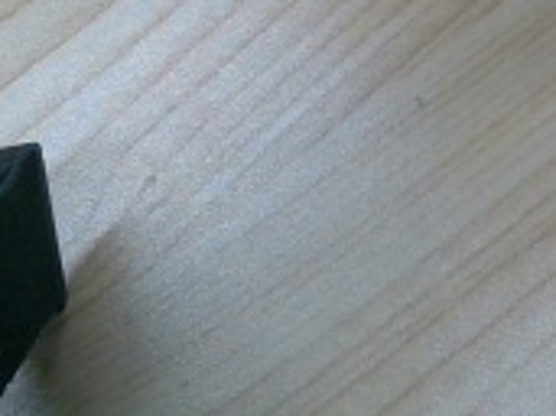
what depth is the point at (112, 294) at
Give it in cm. 9.9
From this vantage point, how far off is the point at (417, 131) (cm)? 10.4
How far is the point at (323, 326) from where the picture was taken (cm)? 9.5
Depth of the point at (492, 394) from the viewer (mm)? 90
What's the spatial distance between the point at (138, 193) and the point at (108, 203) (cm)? 0.4
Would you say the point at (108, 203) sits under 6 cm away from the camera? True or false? False.
